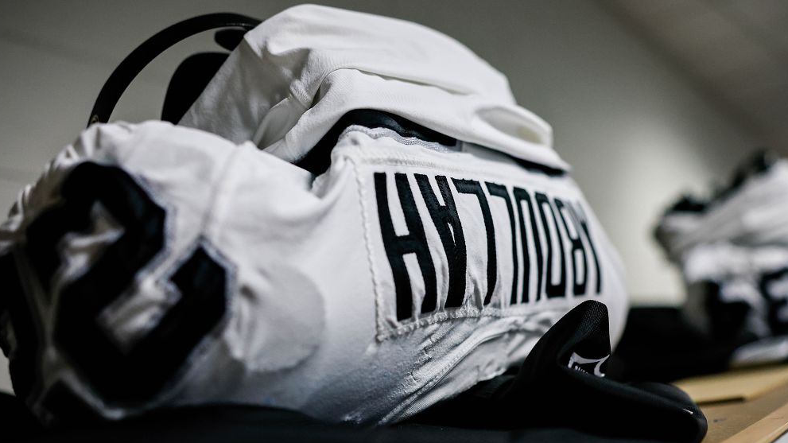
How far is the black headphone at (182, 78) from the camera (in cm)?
42.8
